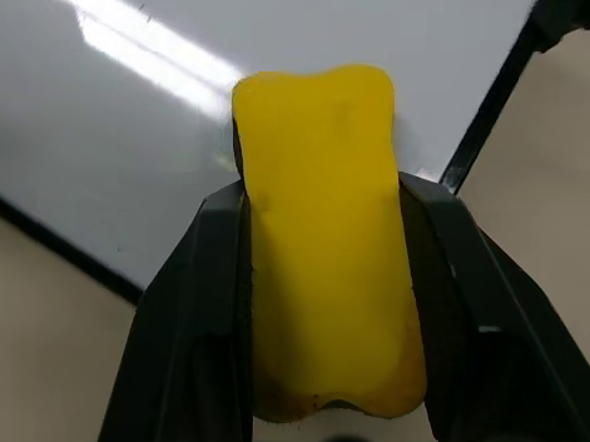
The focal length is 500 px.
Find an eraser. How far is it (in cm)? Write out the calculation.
Position in the image: (322, 226)
Opposite edges: (315, 74), (341, 403)
Apparent span = √((341 − 315)² + (403 − 74)²) = 330 px
Real span ≈ 6.1 cm
Distance from the camera = focal length × real span ÷ apparent span = 500 × 6.1 ÷ 330 = 9.2 cm
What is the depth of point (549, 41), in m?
0.122
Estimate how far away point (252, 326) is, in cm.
8.1
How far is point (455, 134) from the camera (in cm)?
11.6
